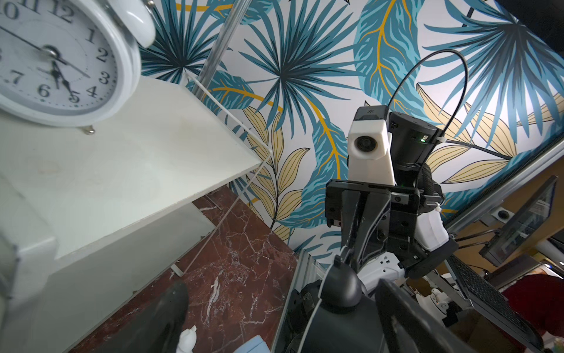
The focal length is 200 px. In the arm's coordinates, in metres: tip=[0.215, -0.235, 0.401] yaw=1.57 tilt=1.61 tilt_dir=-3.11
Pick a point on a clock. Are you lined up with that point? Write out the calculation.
Clock: pixel (71, 59)
Spot straight below the gripper: (222, 347)
Offset right in the image ≈ -0.168 m
Offset up in the image ≈ 0.078 m
Image right, in the arm's axes = (cos(yaw), sin(yaw)) = (cos(1.57), sin(1.57)) = (0.001, 1.000)
Image up, in the arm's axes = (-sin(yaw), cos(yaw)) = (-1.000, 0.001)
Move = offset right · image right + offset up · image up = -0.168 · (0.001, 1.000) + 0.078 · (-1.000, 0.001) = (-0.078, -0.168) m
Goal = tip + move = (0.215, -0.235) + (-0.078, -0.168) = (0.137, -0.403) m
Length of the move = √((-0.078)² + (-0.168)²) = 0.185 m
Lined up (within 0.02 m)? 0.185 ≥ 0.02, so no
